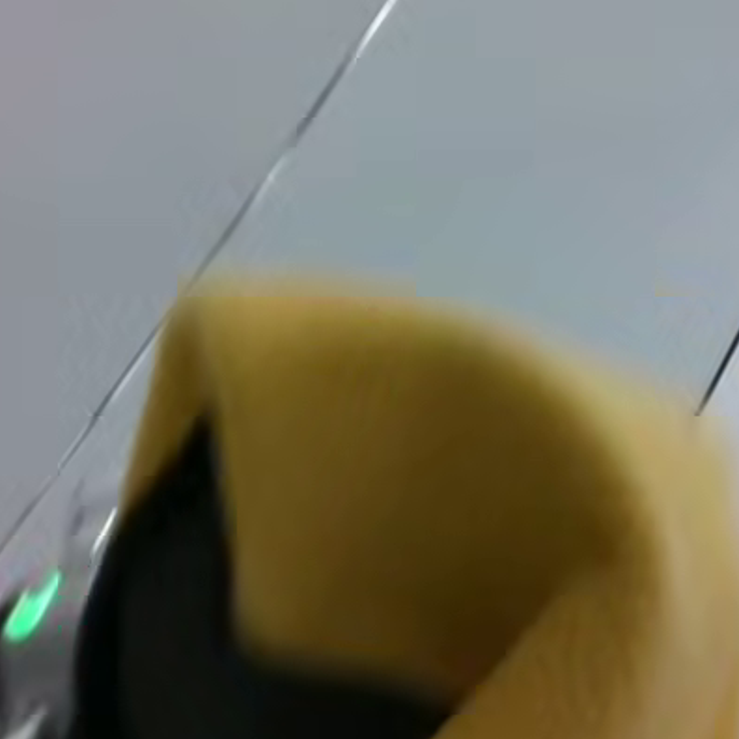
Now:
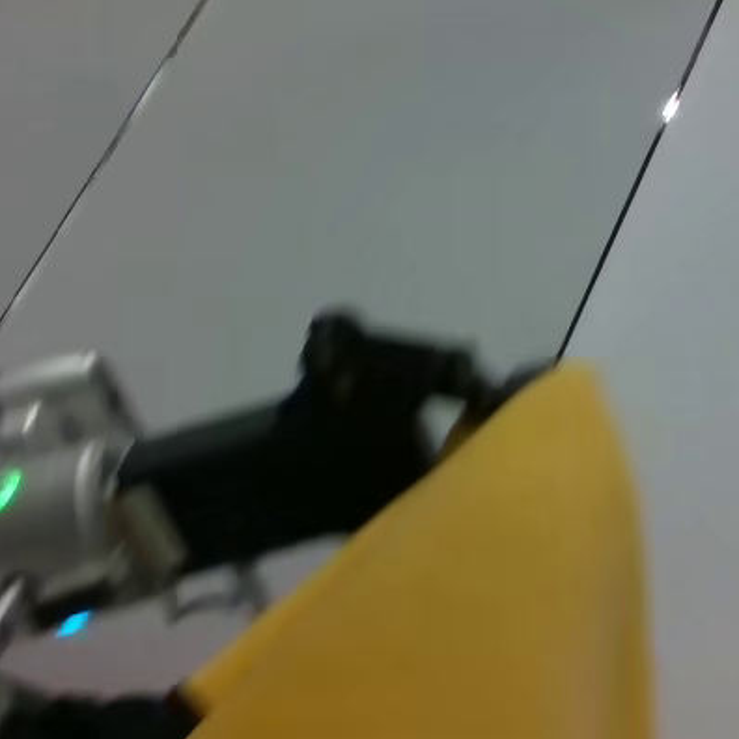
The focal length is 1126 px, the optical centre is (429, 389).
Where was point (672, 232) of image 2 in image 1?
out of view
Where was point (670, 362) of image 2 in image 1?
out of view
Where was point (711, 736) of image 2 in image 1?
out of view
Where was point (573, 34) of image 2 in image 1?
[702, 135]
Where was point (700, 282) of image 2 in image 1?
out of view
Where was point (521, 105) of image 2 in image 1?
[644, 206]
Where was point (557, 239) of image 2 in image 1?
[676, 346]
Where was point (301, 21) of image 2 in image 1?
[421, 116]
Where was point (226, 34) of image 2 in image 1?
[345, 128]
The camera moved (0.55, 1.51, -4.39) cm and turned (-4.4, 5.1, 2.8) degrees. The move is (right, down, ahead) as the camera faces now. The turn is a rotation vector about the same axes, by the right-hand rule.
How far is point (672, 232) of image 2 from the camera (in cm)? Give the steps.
Same point in image 1: out of view, so can't triangulate
Estimated depth ~ 95.6 cm
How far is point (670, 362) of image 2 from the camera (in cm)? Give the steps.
Same point in image 1: out of view, so can't triangulate
Estimated depth ~ 89.0 cm
